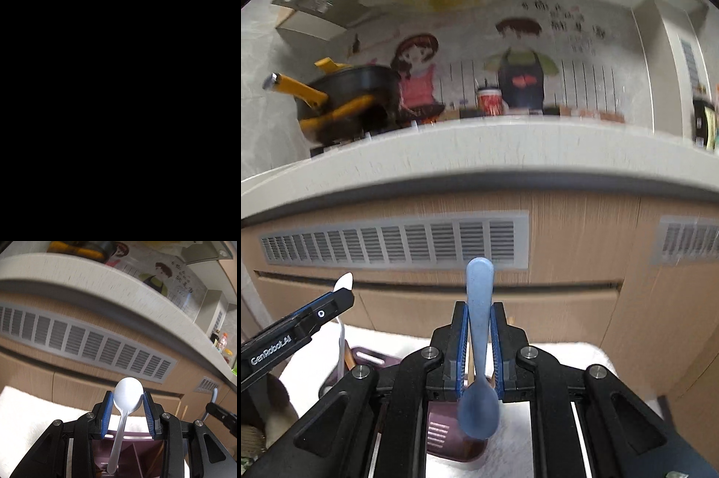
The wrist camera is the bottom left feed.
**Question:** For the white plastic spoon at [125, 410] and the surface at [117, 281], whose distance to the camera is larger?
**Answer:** surface at [117, 281]

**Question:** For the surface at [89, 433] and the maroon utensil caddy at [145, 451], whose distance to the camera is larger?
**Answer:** maroon utensil caddy at [145, 451]

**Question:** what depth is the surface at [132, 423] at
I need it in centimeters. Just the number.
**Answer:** 31

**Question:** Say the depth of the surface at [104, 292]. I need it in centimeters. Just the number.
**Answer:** 15

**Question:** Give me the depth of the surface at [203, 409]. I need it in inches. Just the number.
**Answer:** 20

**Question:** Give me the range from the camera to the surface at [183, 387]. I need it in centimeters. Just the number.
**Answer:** 34

